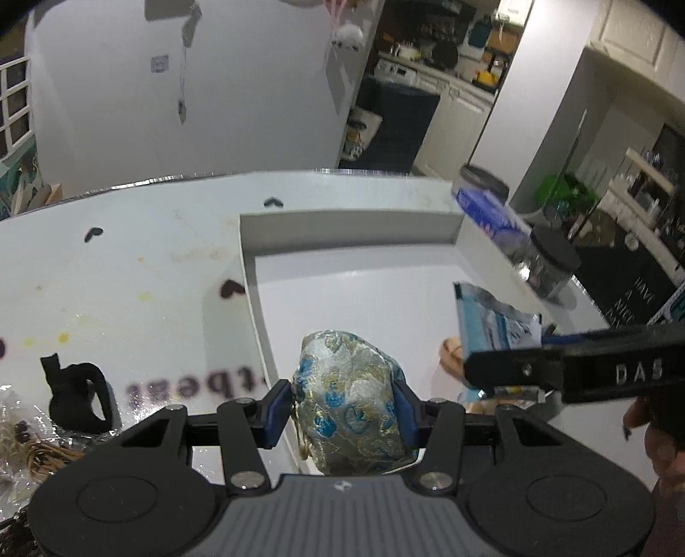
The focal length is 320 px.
What distance separates the point at (512, 122) from the point at (531, 160) (metres)?
~0.27 m
How far is the point at (191, 350) located from the point at (388, 158) (metres)?
~1.29 m
The point at (444, 121) to the point at (210, 543), how far (metres)?
~2.45 m
What depth does the camera see the point at (531, 160) at (metres)?
~1.36 m
How far away from the viewer does the point at (210, 543) sit (metres)?
~0.04 m
